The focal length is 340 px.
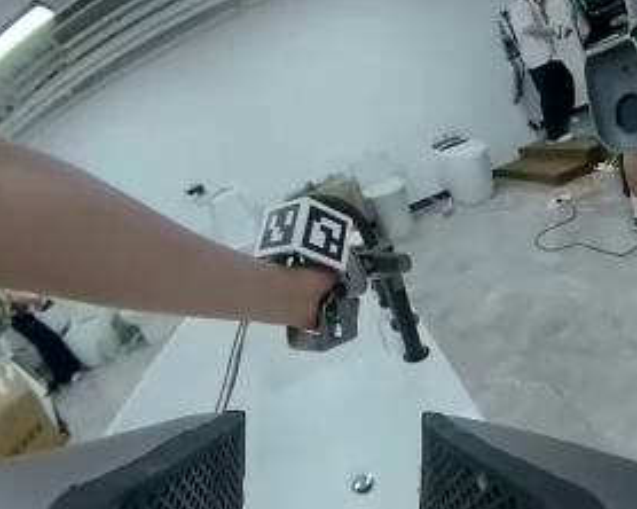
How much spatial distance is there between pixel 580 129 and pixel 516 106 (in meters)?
0.704

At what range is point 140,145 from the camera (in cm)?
312.0

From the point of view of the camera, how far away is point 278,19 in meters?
2.868

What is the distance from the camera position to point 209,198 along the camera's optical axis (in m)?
3.295

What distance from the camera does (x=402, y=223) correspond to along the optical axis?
2.855 m

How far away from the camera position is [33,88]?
2.602m

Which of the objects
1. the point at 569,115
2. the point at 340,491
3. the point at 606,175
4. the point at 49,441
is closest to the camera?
the point at 340,491

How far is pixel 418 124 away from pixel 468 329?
7.893 feet

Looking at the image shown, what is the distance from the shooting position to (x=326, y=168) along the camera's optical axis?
3272 mm

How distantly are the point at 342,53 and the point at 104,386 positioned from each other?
362.3 cm

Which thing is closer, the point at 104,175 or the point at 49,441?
the point at 49,441

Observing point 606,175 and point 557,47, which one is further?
point 557,47

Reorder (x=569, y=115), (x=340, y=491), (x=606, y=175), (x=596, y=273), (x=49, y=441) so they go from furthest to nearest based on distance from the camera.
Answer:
(x=569, y=115) → (x=606, y=175) → (x=49, y=441) → (x=596, y=273) → (x=340, y=491)

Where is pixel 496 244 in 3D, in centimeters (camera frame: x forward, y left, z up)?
(203.3, -111.4, 6.3)

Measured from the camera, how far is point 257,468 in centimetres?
97.9

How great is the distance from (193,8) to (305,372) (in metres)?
2.970

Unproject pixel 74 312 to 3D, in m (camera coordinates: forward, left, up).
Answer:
(3.198, 2.561, -0.620)

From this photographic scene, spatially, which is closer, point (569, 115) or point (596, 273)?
point (596, 273)

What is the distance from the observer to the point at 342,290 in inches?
14.95

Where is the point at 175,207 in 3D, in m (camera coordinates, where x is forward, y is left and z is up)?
(3.299, 1.428, 0.466)

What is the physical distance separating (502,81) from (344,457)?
3709 millimetres

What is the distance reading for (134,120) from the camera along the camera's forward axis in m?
3.048

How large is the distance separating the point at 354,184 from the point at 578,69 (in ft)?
9.576
